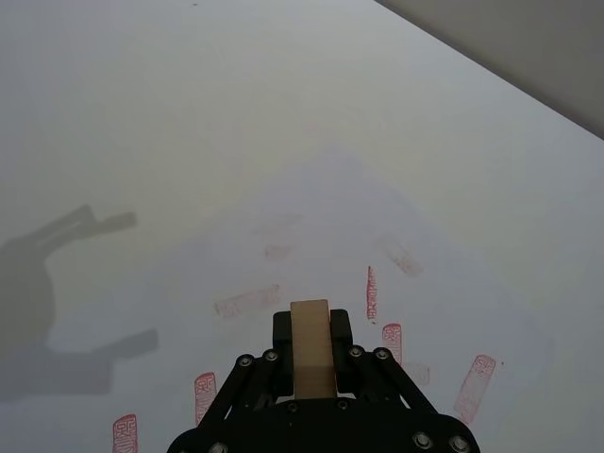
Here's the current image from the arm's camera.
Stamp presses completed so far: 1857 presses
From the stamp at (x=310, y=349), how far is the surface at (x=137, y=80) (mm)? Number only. 272
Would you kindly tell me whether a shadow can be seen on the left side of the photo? Yes, there is a grey shadow on the left side.
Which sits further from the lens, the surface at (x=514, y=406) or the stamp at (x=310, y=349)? surface at (x=514, y=406)
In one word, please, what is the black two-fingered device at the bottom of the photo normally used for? Gripping.
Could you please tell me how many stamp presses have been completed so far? So far, 1857 presses have been completed.
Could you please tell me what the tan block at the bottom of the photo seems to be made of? It seems to be made of wood.
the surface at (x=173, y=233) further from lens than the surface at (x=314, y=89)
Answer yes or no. No
